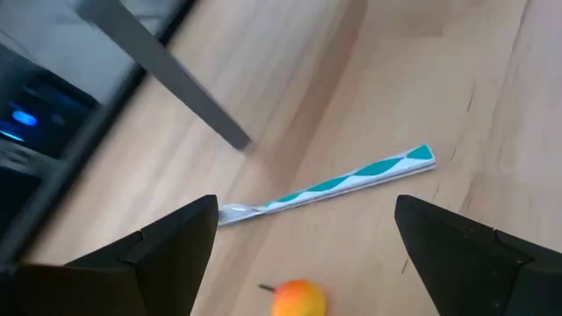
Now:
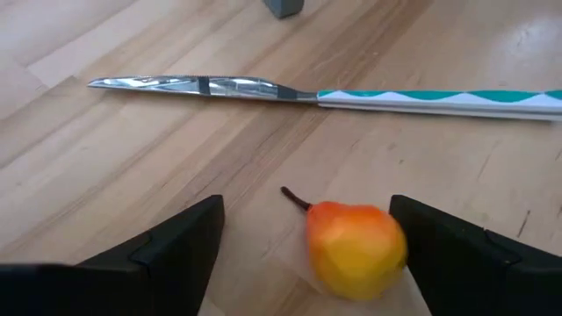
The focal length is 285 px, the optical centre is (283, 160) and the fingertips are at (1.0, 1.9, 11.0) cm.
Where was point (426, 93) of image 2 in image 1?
[326, 185]
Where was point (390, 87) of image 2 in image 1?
[312, 180]
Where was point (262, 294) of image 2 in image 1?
out of view
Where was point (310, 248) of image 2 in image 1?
out of view
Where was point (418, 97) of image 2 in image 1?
[321, 190]
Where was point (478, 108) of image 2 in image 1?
[363, 183]
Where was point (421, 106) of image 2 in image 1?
[326, 194]
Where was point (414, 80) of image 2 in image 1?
[328, 168]
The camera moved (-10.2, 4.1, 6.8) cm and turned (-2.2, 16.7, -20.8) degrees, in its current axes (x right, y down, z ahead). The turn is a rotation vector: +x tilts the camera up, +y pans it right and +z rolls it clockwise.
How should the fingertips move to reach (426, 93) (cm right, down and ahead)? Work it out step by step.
Match in image 1: (326, 185)
Lens distortion: small
Without the rotation = (326, 185) rotated by (2.2, -16.7, 20.8) degrees = (234, 173)
Parallax in x = 234 − 426 = -192 px
Pixels from centre = 234 − 283 = -49 px
Depth = (focal length × move right − pixels from centre × move ahead) / parallax = (285 × (-10.2) − (-49) × 6.8) / (-192) = (-2907 − (-333.2)) / (-192) = -2573.8 / (-192) = 13.4 cm
Right of the camera = (x − centre x) × depth / focal length = (426 − 283) × 13.4 / 285 = 6.7 cm
Down from the camera = (y − centre y) × depth / focal length = (93 − 160) × 13.4 / 285 = -3.2 cm
Offset = (right, down, depth) − fingertips = (6.7, -3.2, 13.4) − (1.0, 1.9, 11.0) = (5.7, -5.1, 2.4) cm
Is that point where the fingertips would close? no
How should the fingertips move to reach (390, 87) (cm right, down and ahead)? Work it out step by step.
Match in image 1: (312, 180)
Lens distortion: small
Without the rotation = (312, 180) rotated by (2.2, -16.7, 20.8) degrees = (223, 163)
Parallax in x = 223 − 390 = -167 px
Pixels from centre = 223 − 283 = -60 px
Depth = (focal length × move right − pixels from centre × move ahead) / parallax = (285 × (-10.2) − (-60) × 6.8) / (-167) = (-2907 − (-408)) / (-167) = -2499 / (-167) = 15.0 cm
Right of the camera = (x − centre x) × depth / focal length = (390 − 283) × 15.0 / 285 = 5.6 cm
Down from the camera = (y − centre y) × depth / focal length = (87 − 160) × 15.0 / 285 = -3.8 cm
Offset = (right, down, depth) − fingertips = (5.6, -3.8, 15.0) − (1.0, 1.9, 11.0) = (4.6, -5.7, 4.0) cm
Is that point where the fingertips would close? no
